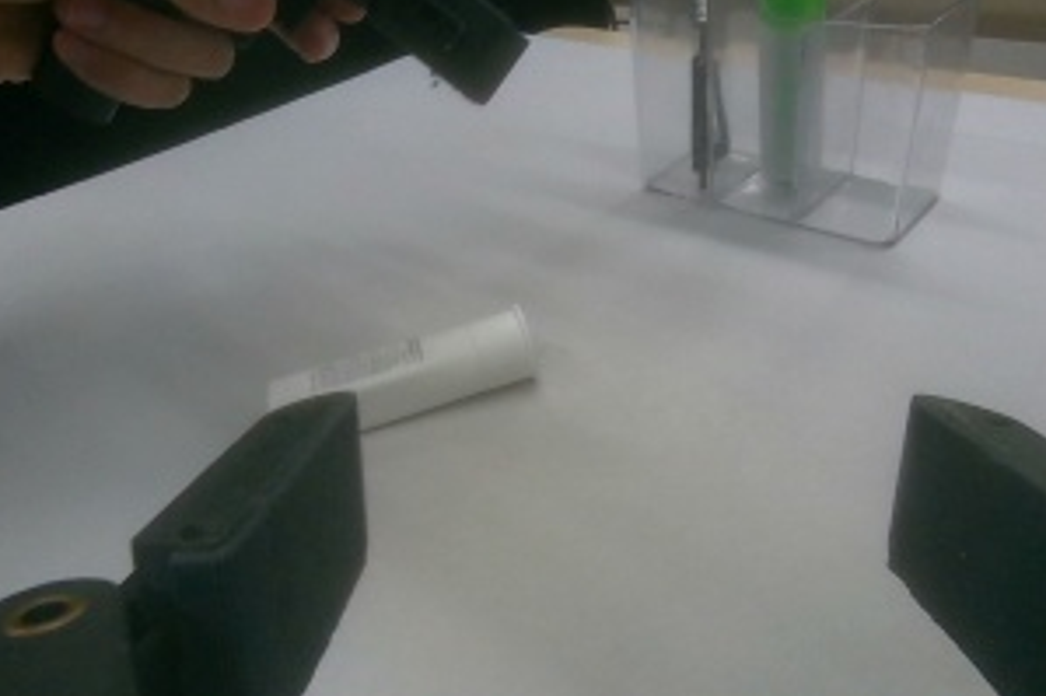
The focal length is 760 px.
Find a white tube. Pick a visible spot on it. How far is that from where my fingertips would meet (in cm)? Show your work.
Where the fingertips would meet: pixel (618, 429), depth ≈ 11.2 cm
White tube: pixel (418, 375), depth ≈ 25.1 cm
Ahead = object depth - fingertip depth = 25.1 - 11.2 = 13.9 cm
Right of the fingertips ≈ -5.5 cm
Down from the fingertips ≈ -0.9 cm
Straight-line distance = sqrt(ahead^2 + right^2 + down^2) = sqrt(13.9^2 + (-5.5)^2 + (-0.9)^2) = 15.0 cm
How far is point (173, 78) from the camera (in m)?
0.240
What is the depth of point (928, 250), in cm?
30.8
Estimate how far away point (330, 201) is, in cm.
41.4
